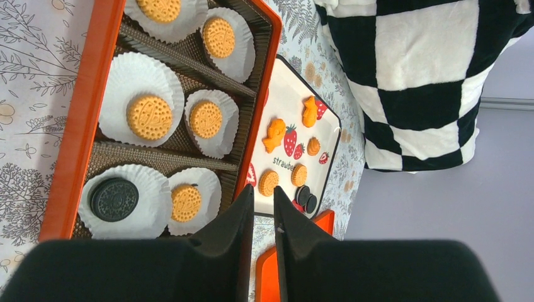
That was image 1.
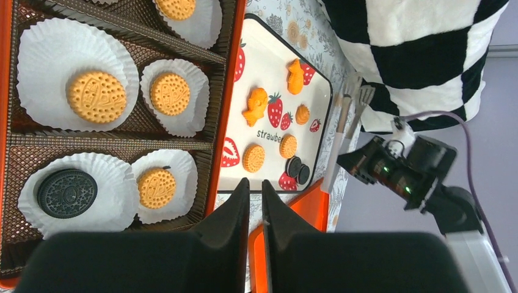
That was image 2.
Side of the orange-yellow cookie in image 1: left.
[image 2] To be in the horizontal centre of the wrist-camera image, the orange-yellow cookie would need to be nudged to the right.
